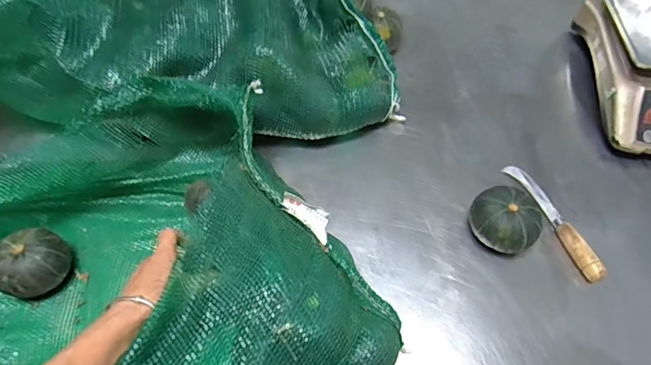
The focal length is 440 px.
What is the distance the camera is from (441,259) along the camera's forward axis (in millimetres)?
609

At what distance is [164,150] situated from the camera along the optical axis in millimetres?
669

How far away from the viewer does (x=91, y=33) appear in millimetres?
631

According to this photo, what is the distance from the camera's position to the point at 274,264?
0.474 meters

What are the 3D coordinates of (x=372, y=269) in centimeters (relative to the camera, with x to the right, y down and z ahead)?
(6.5, 11.9, 60.7)

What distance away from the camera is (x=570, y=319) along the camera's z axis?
22.09 inches

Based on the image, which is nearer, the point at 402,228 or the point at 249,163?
the point at 249,163

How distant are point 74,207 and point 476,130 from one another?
2.058ft

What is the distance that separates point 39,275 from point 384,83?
0.535 metres

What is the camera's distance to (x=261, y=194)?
55.5 centimetres

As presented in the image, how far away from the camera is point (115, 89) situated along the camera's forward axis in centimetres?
61.0

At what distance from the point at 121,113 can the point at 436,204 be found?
46.7 cm

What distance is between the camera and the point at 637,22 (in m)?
0.741

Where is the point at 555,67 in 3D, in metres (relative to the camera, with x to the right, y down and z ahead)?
(0.437, -0.218, 0.816)

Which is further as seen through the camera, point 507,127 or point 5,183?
point 507,127

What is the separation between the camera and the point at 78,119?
0.586m

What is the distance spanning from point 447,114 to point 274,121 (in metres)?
0.301

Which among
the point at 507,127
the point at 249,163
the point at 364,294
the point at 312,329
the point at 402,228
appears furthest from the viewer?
the point at 507,127

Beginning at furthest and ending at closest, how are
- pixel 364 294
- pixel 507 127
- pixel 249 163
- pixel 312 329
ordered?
pixel 507 127 > pixel 249 163 > pixel 364 294 > pixel 312 329

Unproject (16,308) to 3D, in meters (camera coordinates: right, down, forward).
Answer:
(-0.390, 0.159, 0.580)

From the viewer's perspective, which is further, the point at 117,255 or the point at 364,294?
the point at 117,255

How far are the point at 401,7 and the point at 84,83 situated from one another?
601 mm

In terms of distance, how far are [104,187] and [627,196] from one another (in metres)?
0.770
